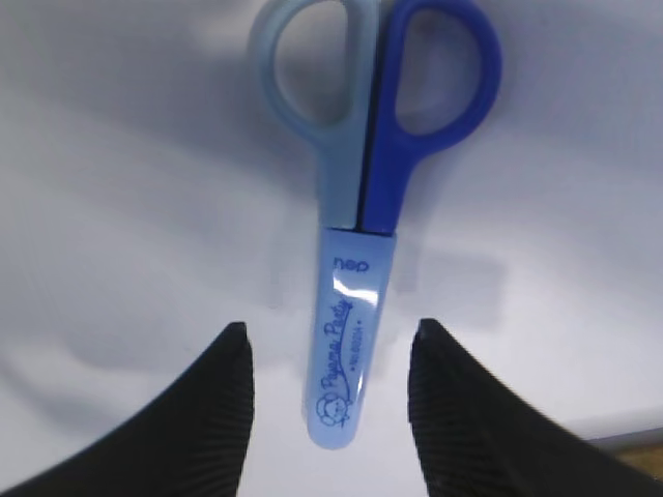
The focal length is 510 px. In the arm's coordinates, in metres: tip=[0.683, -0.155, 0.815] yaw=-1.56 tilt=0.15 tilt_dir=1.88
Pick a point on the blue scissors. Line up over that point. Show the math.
Blue scissors: pixel (363, 206)
Spot straight below the gripper: (333, 305)
Error right in the image ≈ 0.006 m
Error up in the image ≈ 0.026 m
Image right, in the arm's axes = (cos(yaw), sin(yaw)) = (cos(-1.56), sin(-1.56)) = (0.011, -1.000)
Image up, in the arm's axes = (-sin(yaw), cos(yaw)) = (1.000, 0.011)
Move = error right · image right + error up · image up = 0.006 · (0.011, -1.000) + 0.026 · (1.000, 0.011) = (0.026, -0.006) m
Goal = tip + move = (0.683, -0.155) + (0.026, -0.006) = (0.709, -0.161) m
Distance to move = √(0.026² + (-0.006)²) = 0.027 m
Already lined up (within 0.02 m)? 0.027 ≥ 0.02, so no
